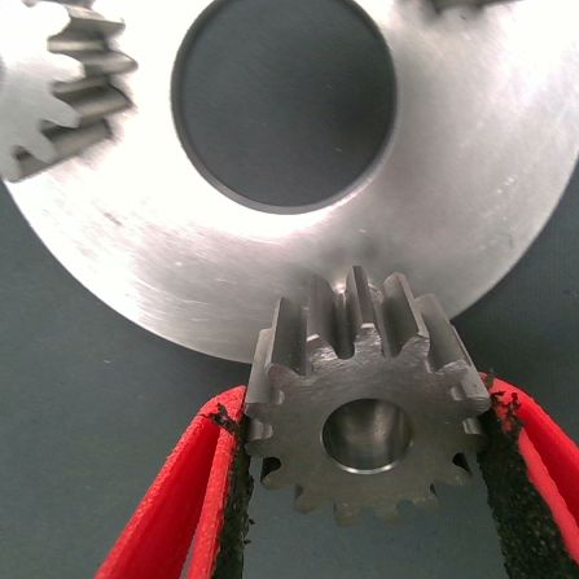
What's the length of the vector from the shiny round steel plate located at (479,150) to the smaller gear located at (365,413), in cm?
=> 6 centimetres
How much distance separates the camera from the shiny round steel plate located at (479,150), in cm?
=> 11 centimetres
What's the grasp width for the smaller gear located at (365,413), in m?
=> 0.04 metres
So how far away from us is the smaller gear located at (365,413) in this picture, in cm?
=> 9 centimetres
